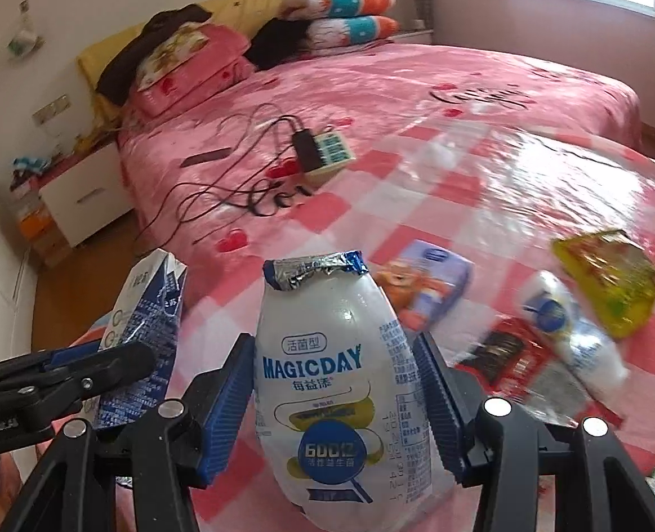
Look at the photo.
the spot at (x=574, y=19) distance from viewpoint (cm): 144
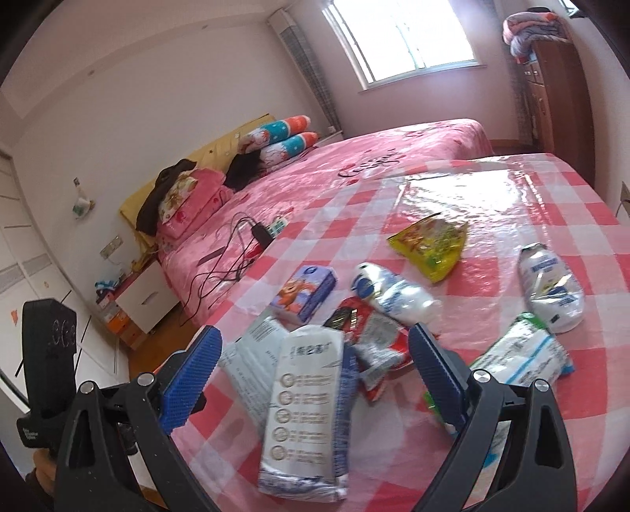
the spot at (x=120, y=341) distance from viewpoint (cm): 155
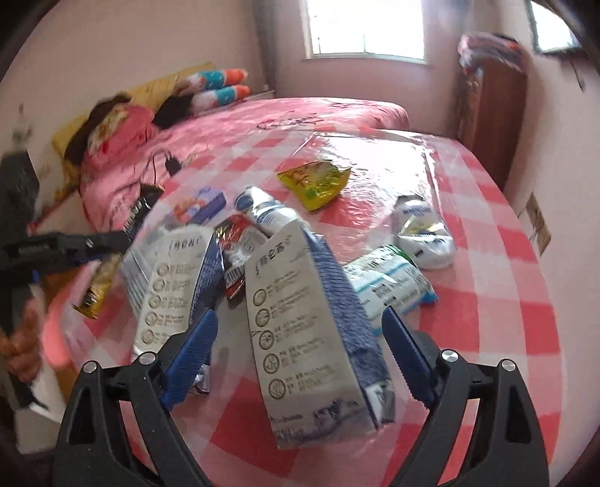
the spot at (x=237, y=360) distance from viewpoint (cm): 15
